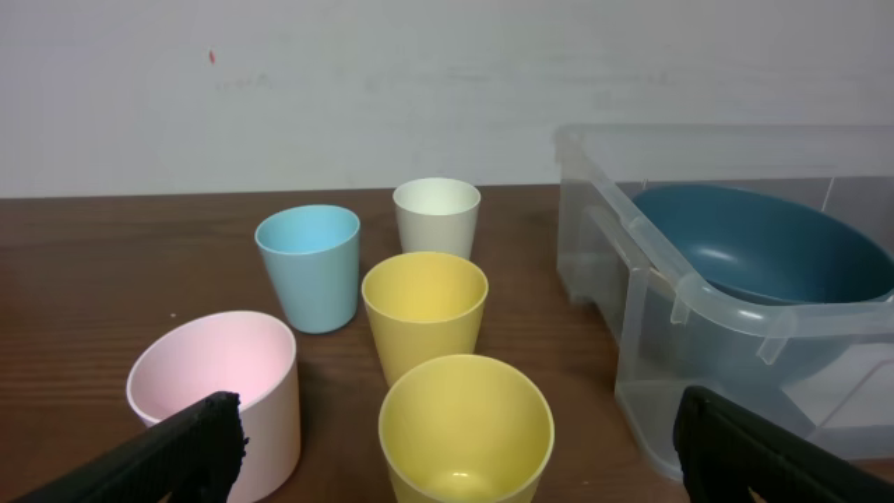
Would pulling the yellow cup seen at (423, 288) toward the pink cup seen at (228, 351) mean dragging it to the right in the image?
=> no
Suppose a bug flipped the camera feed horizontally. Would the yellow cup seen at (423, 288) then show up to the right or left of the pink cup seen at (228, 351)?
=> left
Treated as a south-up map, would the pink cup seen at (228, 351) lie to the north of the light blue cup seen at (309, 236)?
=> yes
